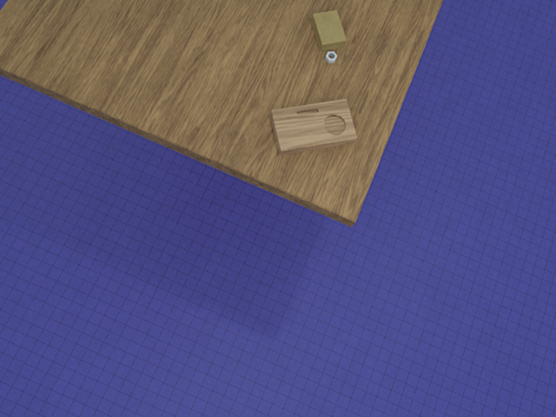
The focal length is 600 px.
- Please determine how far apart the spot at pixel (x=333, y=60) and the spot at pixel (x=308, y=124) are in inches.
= 5.1
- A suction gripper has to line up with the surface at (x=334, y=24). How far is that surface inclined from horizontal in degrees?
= 0
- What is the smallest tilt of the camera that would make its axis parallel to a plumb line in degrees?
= 19
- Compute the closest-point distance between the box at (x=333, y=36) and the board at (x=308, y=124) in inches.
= 3.9
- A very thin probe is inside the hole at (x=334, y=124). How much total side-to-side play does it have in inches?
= 1.4
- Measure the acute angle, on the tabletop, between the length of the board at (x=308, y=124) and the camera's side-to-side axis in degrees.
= 13
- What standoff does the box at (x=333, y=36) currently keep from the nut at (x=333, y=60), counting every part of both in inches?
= 0.3
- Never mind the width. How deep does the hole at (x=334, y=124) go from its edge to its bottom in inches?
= 0.2
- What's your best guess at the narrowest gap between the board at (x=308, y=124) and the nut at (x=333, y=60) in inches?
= 3.0
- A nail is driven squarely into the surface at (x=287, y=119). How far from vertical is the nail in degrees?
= 0
